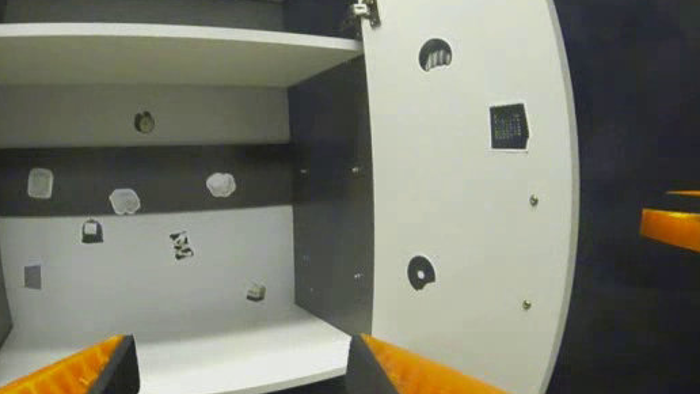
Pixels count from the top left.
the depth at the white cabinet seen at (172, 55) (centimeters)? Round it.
It's 46 cm away.
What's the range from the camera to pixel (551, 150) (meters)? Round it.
0.31 m from the camera.
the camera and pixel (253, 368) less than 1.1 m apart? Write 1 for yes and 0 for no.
1
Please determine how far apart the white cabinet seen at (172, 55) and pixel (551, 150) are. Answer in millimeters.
Somewhere around 425 mm.
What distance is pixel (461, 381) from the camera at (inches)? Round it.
The camera is 5 in from pixel (461, 381).
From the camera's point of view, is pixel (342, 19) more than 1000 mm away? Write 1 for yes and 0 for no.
0
